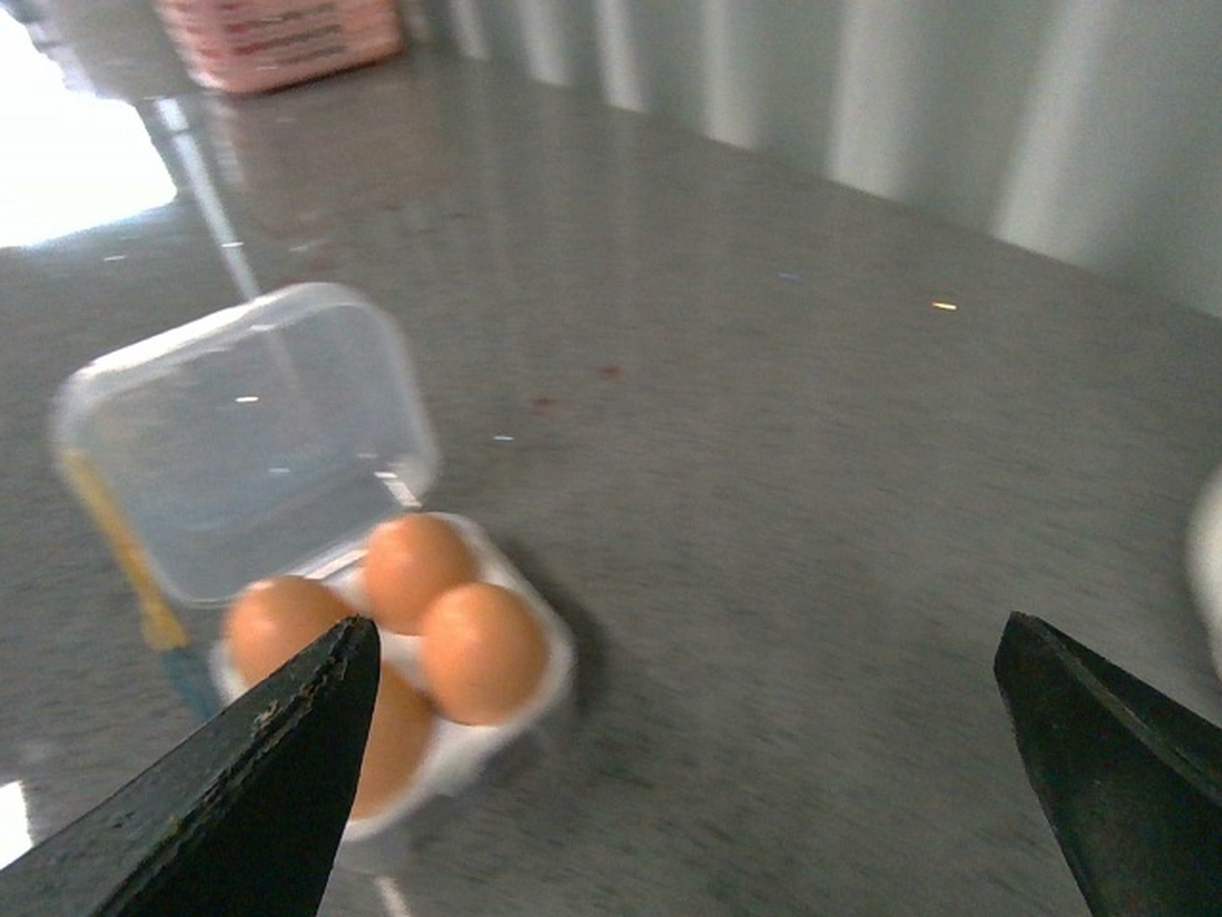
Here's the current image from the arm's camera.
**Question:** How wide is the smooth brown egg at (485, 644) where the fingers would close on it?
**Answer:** 3.9cm

